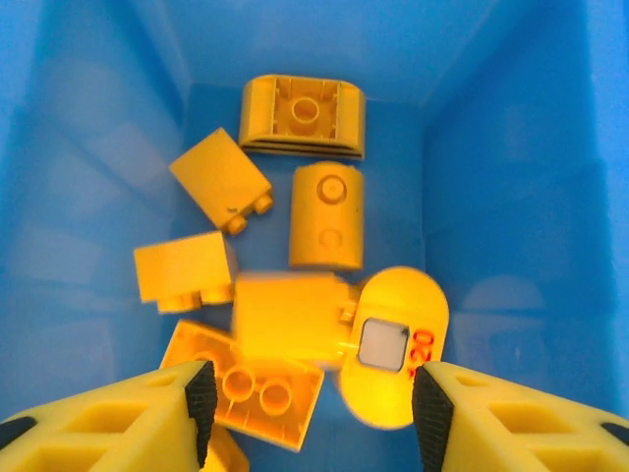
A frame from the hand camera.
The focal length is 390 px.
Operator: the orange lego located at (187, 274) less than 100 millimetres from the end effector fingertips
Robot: Yes.
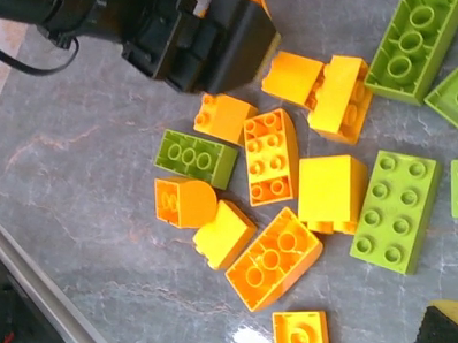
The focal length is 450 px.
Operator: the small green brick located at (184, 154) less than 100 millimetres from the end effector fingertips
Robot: No.
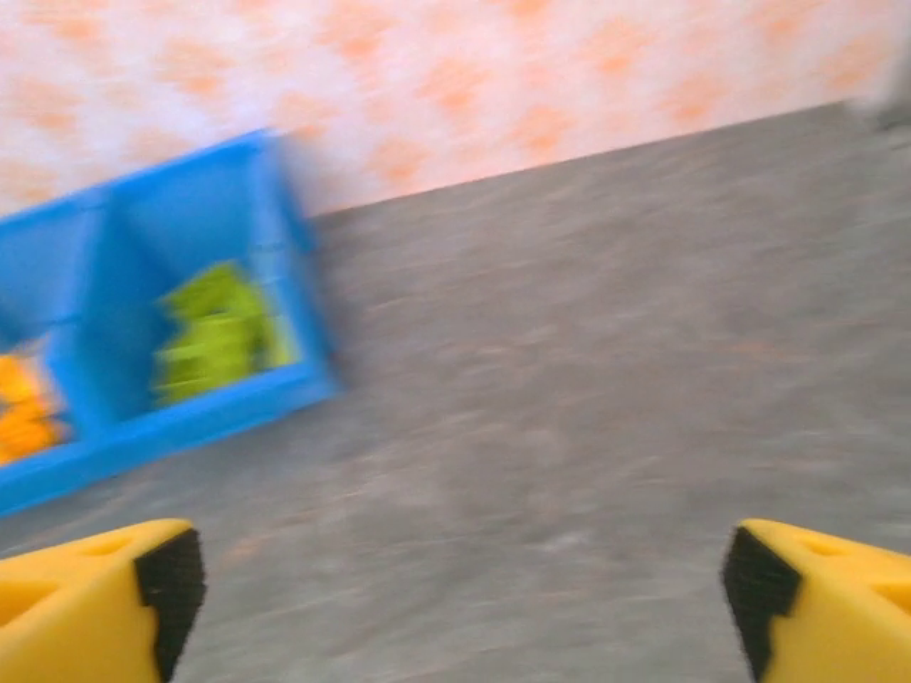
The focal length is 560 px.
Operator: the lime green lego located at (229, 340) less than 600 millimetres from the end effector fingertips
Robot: Yes.
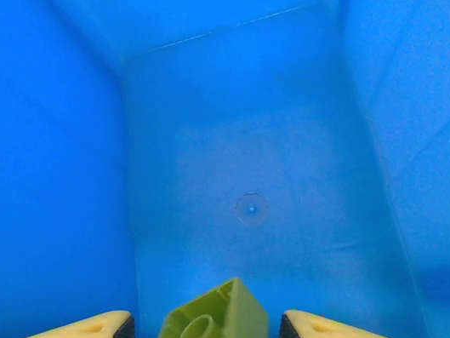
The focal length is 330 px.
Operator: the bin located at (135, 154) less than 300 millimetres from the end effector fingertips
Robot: Yes.
